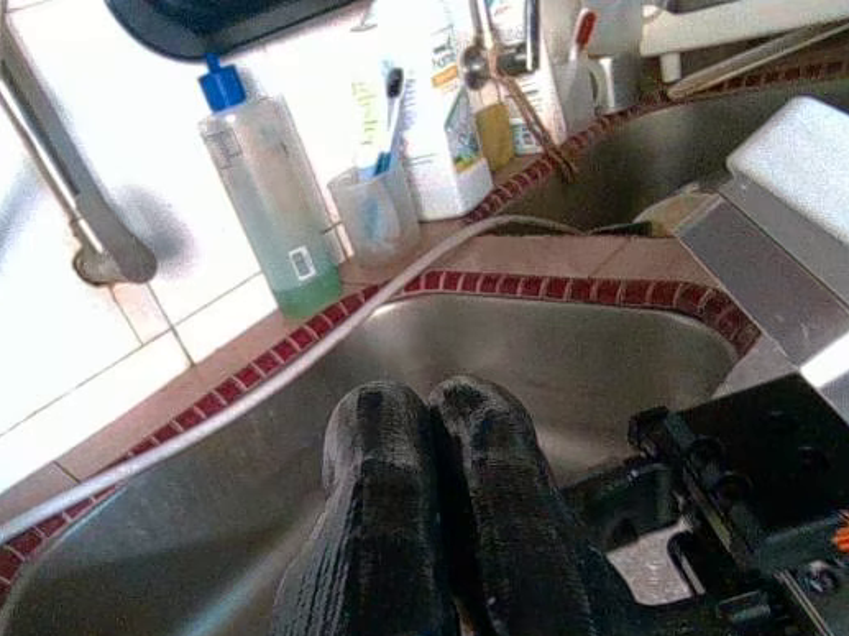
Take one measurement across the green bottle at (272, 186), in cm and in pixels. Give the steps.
Actual size ≈ 20.0 cm
Edges: (219, 67), (325, 304)
Apparent size = sqrt((325 - 219)^2 + (304 - 67)^2) = 260 px
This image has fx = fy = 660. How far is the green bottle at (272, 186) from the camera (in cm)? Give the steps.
Depth = focal length * actual size / apparent size = 660 * 20.0 / 260 = 50.8 cm
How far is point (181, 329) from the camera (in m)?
0.550
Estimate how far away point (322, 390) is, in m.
0.534
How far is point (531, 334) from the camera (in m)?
0.503
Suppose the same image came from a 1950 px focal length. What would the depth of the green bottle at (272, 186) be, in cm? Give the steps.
Depth = focal length * actual size / apparent size = 1950 * 20.0 / 260 = 150.0 cm
